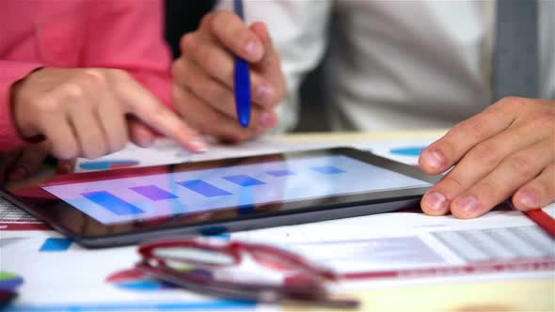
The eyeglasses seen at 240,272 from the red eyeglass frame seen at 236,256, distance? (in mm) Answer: 9 millimeters
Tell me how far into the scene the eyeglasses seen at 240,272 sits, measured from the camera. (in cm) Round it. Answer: 56 centimeters
